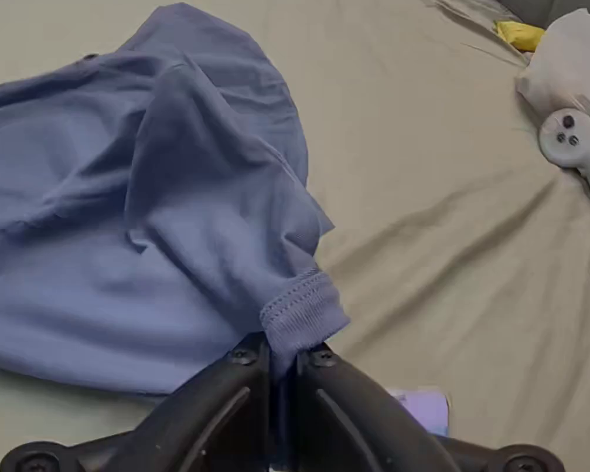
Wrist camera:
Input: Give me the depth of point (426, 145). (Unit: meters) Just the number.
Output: 0.264
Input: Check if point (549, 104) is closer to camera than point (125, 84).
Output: no
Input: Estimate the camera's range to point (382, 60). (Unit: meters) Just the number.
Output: 0.325
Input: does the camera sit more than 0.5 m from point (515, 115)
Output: no
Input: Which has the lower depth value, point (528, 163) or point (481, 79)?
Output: point (528, 163)
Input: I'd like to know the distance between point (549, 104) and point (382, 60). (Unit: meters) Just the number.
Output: 0.203
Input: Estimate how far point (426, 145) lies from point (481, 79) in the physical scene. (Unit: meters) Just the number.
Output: 0.171
